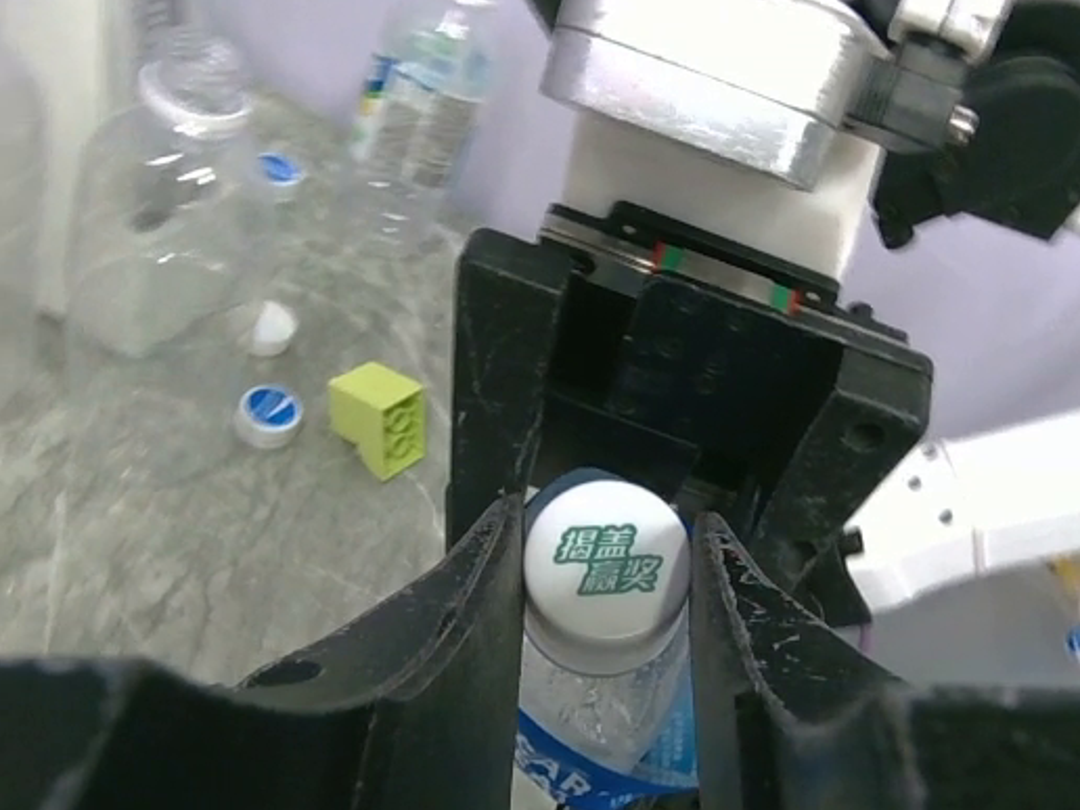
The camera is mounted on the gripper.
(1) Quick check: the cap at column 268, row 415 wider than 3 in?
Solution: no
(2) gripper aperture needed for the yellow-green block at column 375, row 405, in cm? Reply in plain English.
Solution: Edge to edge, the yellow-green block at column 375, row 405 spans 6.3 cm.
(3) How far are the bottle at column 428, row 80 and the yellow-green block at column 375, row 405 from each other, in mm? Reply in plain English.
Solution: The vector from the bottle at column 428, row 80 to the yellow-green block at column 375, row 405 has a length of 182 mm.
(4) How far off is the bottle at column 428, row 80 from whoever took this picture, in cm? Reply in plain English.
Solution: The z-distance from the camera to the bottle at column 428, row 80 is 44.6 cm.
